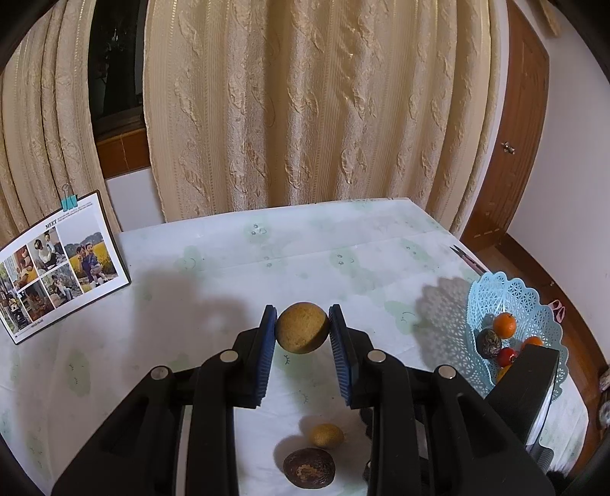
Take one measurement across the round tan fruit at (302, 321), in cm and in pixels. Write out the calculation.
Physical size ≈ 2.7 cm
Endpoints: (302, 301), (302, 354)
Apparent size = 354 - 301 = 53 px
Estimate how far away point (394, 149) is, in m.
0.676
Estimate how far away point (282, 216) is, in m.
0.405
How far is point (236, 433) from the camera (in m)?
0.156
